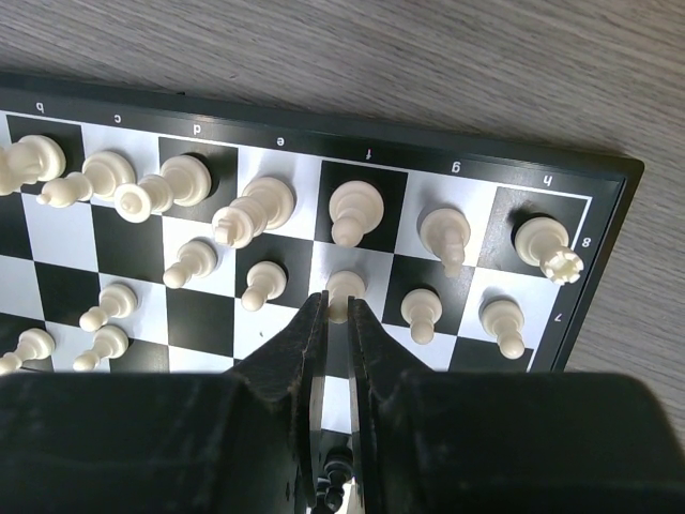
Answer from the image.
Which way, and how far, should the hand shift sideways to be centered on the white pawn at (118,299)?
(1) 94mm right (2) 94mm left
2
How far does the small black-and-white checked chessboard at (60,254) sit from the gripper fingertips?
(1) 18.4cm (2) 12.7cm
2
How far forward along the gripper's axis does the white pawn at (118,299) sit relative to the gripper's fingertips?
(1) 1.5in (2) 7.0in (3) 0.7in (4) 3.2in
3
